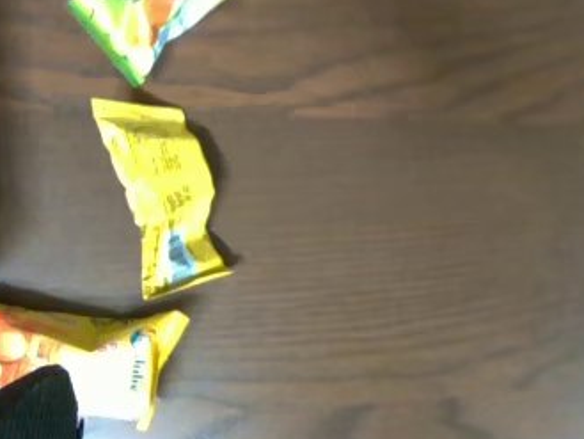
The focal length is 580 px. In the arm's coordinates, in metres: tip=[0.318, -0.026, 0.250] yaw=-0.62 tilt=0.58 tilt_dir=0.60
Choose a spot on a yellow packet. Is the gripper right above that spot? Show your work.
Yellow packet: pixel (9, 340)
Where the gripper would land: (252, 302)
Error right in the image ≈ -0.121 m
Error up in the image ≈ -0.016 m
Image right, in the arm's axes = (cos(yaw), sin(yaw)) = (cos(-0.62), sin(-0.62)) = (0.814, -0.581)
Image up, in the arm's axes = (-sin(yaw), cos(yaw)) = (0.581, 0.814)
Move = error right × image right + error up × image up = -0.121 × (0.814, -0.581) + (-0.016) × (0.581, 0.814) = (-0.108, 0.057) m
Goal = tip + move = (0.318, -0.026) + (-0.108, 0.057) = (0.210, 0.031) m
Length of the move = √((-0.108)² + 0.057²) = 0.122 m
Lined up (within 0.02 m)? 0.122 ≥ 0.02, so no
